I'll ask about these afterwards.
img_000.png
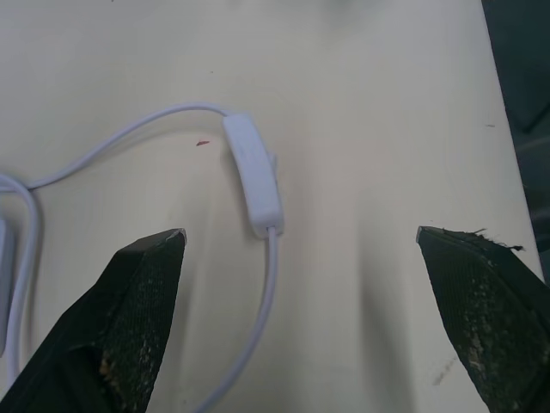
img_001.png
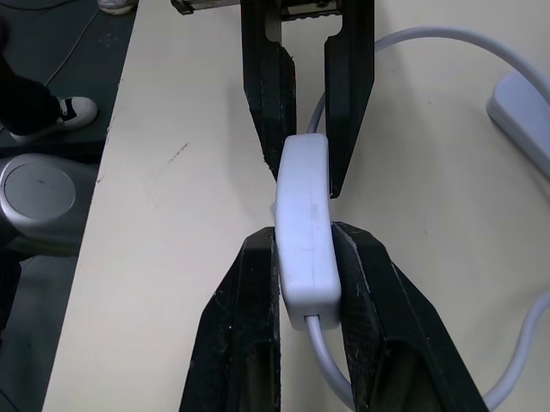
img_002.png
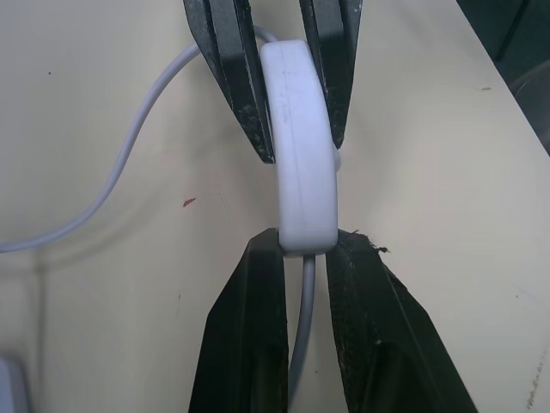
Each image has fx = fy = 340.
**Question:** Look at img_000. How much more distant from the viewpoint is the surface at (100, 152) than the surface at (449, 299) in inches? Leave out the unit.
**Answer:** 3.8

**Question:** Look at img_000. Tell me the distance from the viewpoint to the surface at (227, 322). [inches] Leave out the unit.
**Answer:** 5.3

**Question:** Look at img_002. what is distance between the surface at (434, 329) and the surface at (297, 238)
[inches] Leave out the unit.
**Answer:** 1.2

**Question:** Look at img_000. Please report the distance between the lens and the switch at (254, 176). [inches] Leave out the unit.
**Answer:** 5.5

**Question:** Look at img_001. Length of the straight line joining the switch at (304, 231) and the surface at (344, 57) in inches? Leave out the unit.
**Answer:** 2.5

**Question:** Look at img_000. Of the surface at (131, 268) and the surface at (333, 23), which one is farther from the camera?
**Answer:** surface at (333, 23)

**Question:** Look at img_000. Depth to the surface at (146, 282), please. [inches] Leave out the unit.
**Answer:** 2.9

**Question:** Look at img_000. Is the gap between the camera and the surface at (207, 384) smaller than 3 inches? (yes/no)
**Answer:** no

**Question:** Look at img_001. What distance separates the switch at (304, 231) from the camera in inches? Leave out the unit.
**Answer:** 3.3

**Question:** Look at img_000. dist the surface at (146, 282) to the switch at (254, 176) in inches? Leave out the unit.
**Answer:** 2.9

